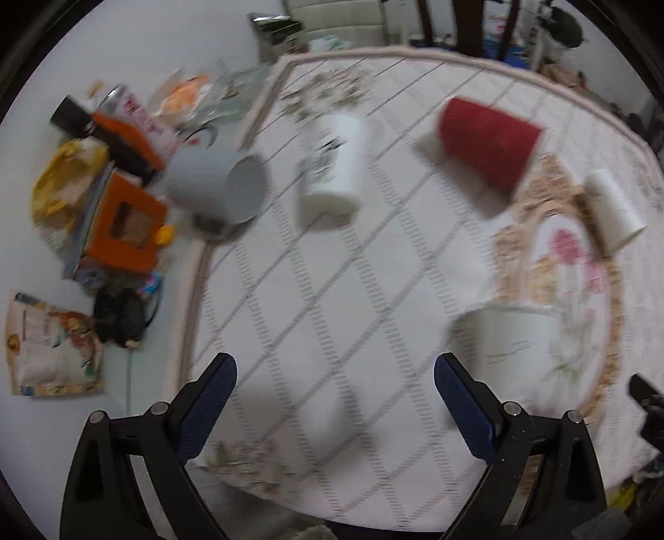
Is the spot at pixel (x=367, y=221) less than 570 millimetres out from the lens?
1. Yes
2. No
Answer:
1. Yes
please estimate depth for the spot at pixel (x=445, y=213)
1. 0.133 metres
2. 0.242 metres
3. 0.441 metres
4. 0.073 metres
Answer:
2. 0.242 metres
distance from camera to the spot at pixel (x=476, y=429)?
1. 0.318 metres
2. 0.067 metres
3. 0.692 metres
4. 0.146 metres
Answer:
2. 0.067 metres
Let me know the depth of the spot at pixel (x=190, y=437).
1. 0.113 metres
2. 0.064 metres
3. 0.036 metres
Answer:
2. 0.064 metres
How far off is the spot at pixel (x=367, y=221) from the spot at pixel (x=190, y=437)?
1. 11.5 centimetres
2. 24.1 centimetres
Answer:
2. 24.1 centimetres
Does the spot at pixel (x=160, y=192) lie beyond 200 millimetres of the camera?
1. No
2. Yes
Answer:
2. Yes
